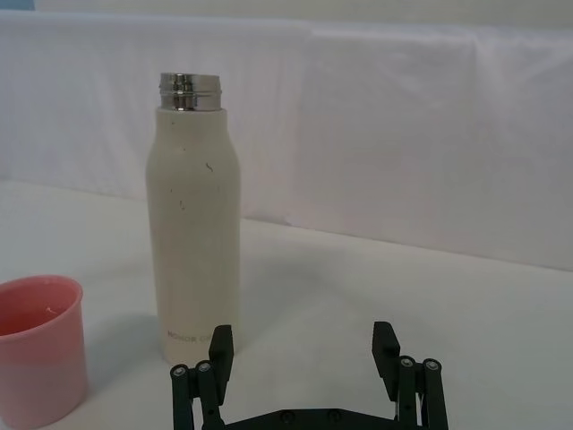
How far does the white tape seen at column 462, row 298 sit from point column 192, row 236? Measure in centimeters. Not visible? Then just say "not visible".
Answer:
not visible
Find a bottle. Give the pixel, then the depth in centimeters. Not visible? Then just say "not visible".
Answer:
column 195, row 224, 25.0 cm
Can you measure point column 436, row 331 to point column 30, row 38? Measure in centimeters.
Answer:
75.5
